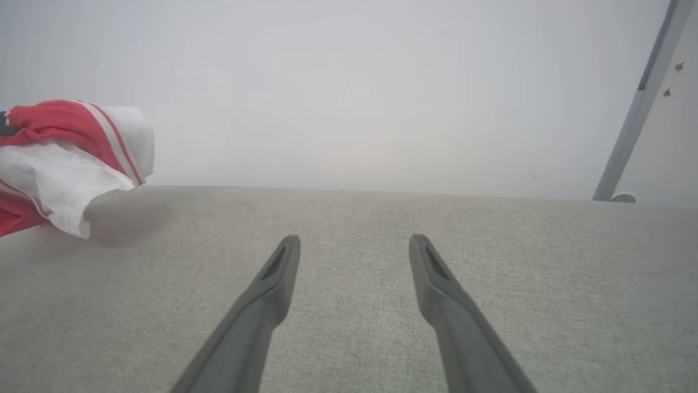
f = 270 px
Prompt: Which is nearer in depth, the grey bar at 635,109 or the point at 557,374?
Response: The point at 557,374.

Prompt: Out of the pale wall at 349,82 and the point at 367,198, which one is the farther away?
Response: The pale wall at 349,82.

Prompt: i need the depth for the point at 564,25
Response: 14 inches.

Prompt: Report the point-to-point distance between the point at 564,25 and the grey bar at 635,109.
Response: 7 inches.

